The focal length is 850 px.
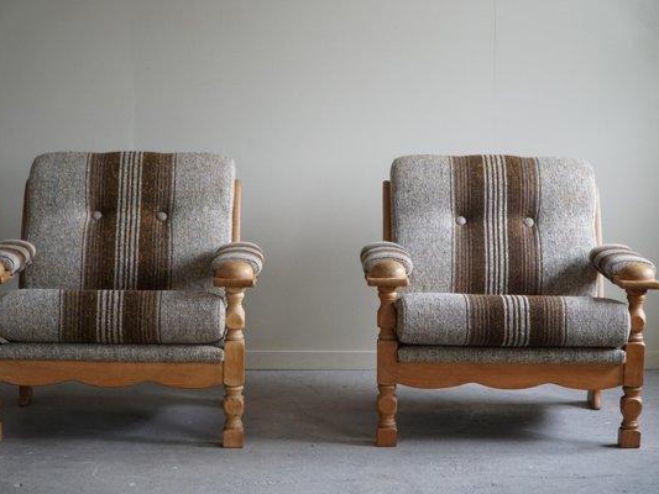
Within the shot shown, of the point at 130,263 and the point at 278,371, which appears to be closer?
the point at 130,263

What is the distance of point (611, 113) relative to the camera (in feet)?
11.7

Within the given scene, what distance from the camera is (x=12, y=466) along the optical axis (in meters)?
2.35

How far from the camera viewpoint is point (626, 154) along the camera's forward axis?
3582 mm

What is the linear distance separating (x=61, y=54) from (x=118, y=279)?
3.75ft

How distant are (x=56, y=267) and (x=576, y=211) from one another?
70.5 inches

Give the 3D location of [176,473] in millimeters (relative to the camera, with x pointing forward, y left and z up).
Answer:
(2320, 420, -622)

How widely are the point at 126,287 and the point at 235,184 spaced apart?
533mm

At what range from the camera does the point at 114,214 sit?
116 inches

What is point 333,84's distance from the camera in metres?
3.50

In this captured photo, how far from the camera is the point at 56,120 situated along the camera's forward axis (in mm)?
3479

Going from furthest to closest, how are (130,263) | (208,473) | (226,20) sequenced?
(226,20)
(130,263)
(208,473)

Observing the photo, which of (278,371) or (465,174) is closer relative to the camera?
(465,174)

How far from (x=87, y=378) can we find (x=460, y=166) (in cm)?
145

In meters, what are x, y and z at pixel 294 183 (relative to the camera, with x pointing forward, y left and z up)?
(3.53, 0.14, 0.27)

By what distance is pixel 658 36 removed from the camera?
11.6 ft

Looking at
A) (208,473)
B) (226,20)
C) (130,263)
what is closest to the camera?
(208,473)

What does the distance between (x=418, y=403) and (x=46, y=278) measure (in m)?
1.37

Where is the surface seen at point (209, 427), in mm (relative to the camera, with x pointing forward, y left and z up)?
(2744, 389, -587)

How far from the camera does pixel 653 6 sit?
11.6ft

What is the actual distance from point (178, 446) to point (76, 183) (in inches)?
39.5

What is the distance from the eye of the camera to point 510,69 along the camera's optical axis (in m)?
3.52

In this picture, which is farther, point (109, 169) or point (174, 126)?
point (174, 126)
